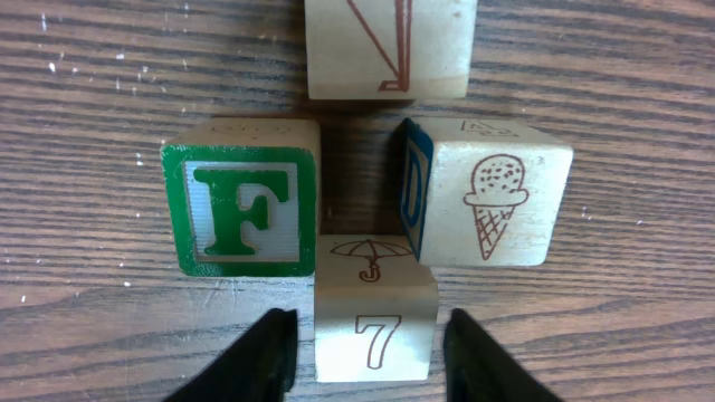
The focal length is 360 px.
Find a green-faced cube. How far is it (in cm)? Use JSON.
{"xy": [241, 163], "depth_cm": 7.1}
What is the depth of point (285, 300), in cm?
12.0
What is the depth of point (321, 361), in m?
0.094
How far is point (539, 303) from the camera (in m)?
0.127
